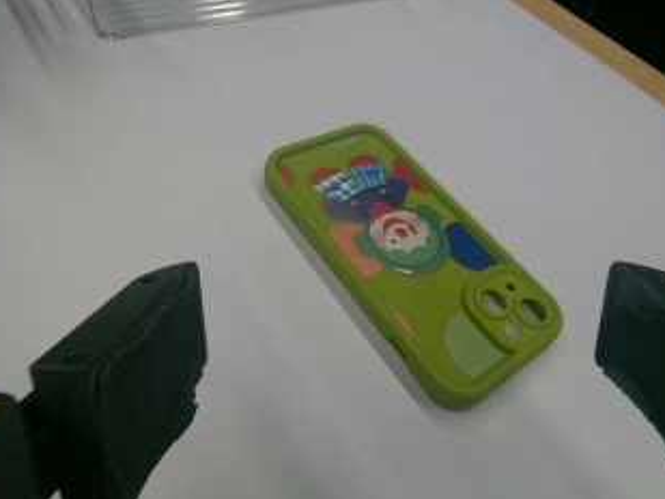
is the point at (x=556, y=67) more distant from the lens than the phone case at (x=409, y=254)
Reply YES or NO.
YES
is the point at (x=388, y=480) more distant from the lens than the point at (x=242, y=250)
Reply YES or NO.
NO
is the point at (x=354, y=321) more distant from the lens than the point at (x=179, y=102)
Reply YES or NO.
NO
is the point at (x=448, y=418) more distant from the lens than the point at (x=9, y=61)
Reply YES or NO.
NO
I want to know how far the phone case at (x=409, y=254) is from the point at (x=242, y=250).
Roughly 0.076 meters in a straight line.
